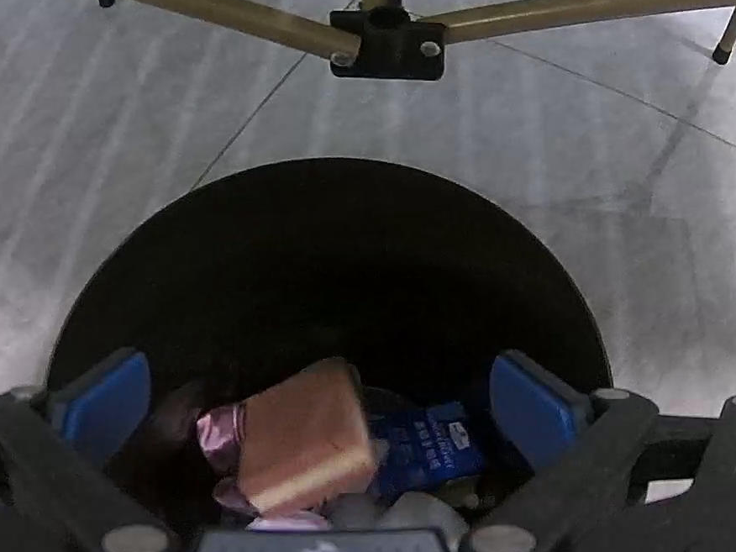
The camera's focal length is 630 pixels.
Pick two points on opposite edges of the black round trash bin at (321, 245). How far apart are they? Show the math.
Real size ≈ 19.4 cm
Opposite edges: (91, 277), (571, 280)
Apparent size = √((571 − 91)² + (280 − 277)²) = 480 px
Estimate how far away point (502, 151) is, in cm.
61.6
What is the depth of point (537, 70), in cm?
67.9
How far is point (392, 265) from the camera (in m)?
0.328
